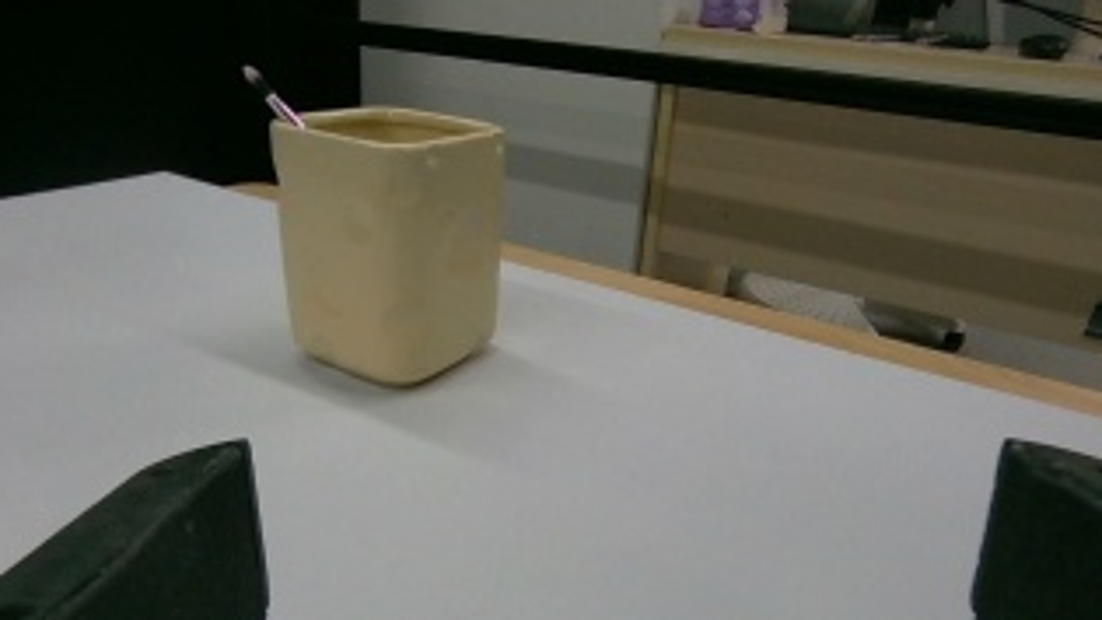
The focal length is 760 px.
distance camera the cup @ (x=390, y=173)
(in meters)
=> 0.297 meters
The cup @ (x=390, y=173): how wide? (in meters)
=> 0.095 meters
